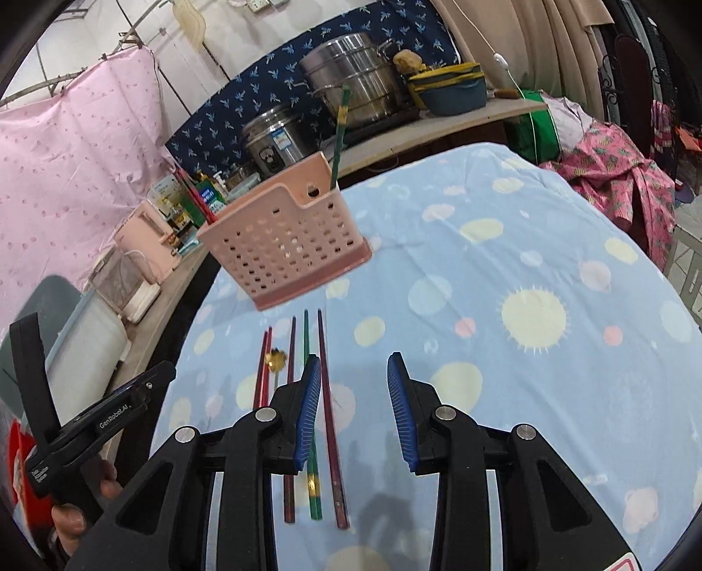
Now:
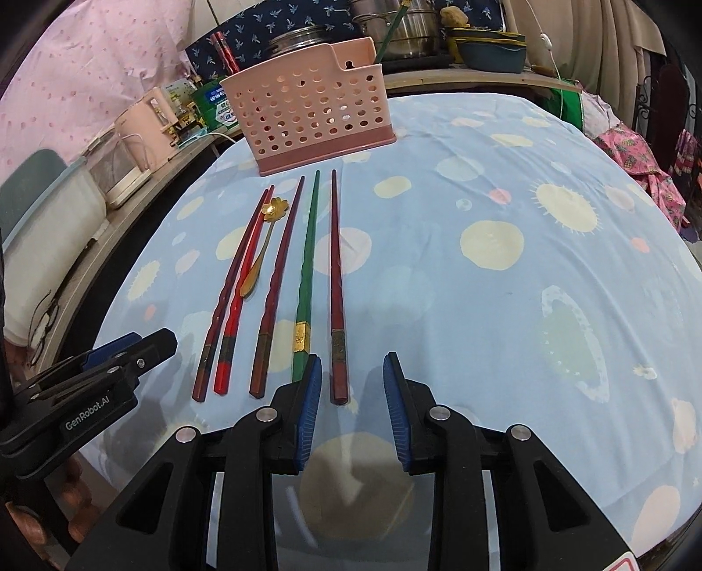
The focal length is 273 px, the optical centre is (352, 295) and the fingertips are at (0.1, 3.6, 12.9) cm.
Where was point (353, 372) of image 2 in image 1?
[351, 508]
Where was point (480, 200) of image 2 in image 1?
[446, 338]
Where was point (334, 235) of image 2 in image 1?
[325, 393]
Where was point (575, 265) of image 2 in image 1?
[532, 395]
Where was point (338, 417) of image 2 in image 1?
[344, 536]
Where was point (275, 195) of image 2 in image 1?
[274, 342]
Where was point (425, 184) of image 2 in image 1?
[397, 324]
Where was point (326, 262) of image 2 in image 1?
[322, 419]
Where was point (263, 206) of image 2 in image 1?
[266, 353]
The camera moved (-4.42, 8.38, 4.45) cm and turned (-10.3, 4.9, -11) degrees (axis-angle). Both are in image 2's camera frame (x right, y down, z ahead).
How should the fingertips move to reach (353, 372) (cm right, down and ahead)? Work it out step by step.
In image 1: (351, 508)
Lens distortion: too large to triangulate
Depth: about 13.5 cm
Right of the camera = (x - centre x) * depth / focal length = (353 - 352) * 13.5 / 273 = 0.0 cm
Down from the camera = (y - centre y) * depth / focal length = (372 - 295) * 13.5 / 273 = 3.8 cm
From the fingertips = (right, down, depth) - fingertips = (0.0, 3.8, 13.5) - (0.1, 3.6, 12.9) = (-0.1, 0.2, 0.6) cm
Would the fingertips close on that exact spot? yes
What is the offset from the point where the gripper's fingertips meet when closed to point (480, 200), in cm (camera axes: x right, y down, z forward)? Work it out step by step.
In image 1: (446, 338)
Lens distortion: too large to triangulate
Depth: about 19.0 cm
Right of the camera: about 10.1 cm
Down from the camera: about -7.5 cm
From the fingertips = (right, down, depth) - fingertips = (10.1, -7.5, 19.0) - (0.1, 3.6, 12.9) = (10.0, -11.1, 6.1) cm
Would the fingertips close on that exact spot? no
